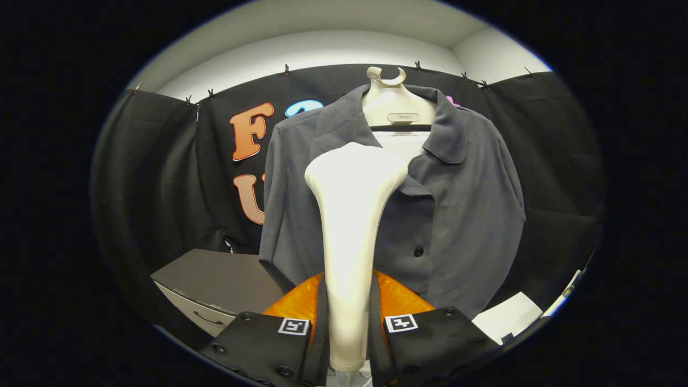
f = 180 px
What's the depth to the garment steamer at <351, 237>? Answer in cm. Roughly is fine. 12 centimetres
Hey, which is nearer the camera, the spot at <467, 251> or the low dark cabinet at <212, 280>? the spot at <467, 251>
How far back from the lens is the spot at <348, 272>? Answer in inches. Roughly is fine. 4 inches
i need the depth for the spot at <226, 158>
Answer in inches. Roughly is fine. 37 inches
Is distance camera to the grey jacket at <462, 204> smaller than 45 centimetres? yes
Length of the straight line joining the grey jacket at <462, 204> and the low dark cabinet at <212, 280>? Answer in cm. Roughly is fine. 64 centimetres
